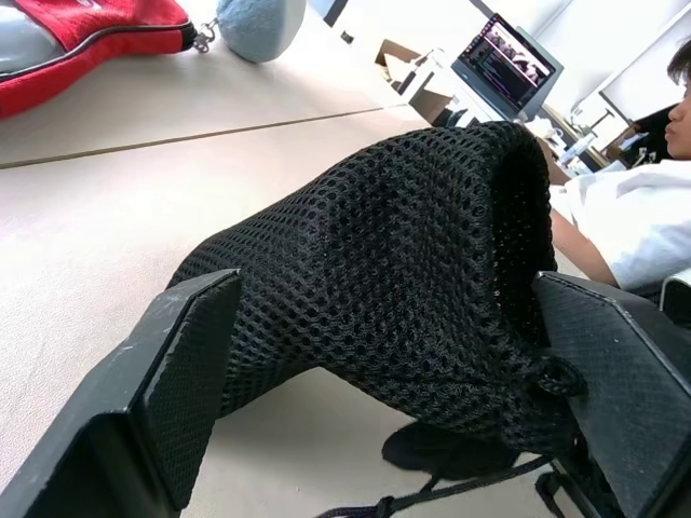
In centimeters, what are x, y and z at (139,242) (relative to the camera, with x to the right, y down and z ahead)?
(-8.2, -0.7, 16.8)

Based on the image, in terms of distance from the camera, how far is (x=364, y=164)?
0.117 m

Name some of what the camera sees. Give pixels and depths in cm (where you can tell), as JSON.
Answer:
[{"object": "person", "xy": [637, 216], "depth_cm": 71.8}, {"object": "pouch", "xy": [431, 216], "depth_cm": 10.6}, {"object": "laptop", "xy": [509, 64]}]

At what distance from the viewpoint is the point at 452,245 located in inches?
3.95

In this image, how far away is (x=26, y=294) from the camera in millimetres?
131

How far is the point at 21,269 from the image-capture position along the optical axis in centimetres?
13.5

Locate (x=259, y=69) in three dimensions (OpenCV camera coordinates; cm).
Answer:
(-7.2, -16.0, 35.4)

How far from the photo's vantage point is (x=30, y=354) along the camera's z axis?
120 mm

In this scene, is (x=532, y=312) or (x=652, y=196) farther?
(x=652, y=196)

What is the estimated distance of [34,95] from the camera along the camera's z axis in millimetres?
178

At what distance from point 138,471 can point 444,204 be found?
0.082 meters

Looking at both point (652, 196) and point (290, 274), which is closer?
point (290, 274)

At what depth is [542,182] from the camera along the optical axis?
113 millimetres

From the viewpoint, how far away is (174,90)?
0.259 m

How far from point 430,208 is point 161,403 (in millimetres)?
74

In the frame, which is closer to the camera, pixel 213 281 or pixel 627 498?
pixel 627 498

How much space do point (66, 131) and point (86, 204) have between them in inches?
1.79

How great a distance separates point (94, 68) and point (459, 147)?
0.710 ft
